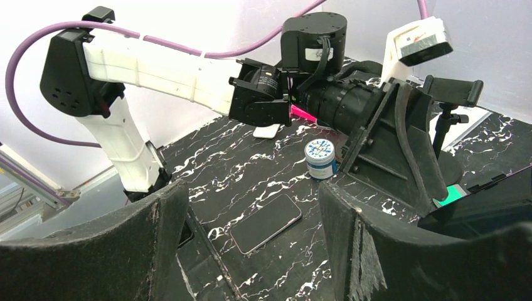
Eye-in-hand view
Question: If the robot picked up the phone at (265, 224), which way would it have to carry it in the image to reach the small jar, down or up?
A. up
B. down
Answer: A.

Question: Does the claw lie to the left of the small jar here?
A. No
B. Yes
Answer: B.

Question: With a forward move of 30 cm, do the fingertips end up short of where they'd be level with the phone?
A. No
B. Yes
Answer: A.

Question: Determine whether a 12 cm forward translation of the gripper leaves the fingertips short of the point level with the small jar.
A. No
B. Yes
Answer: B.

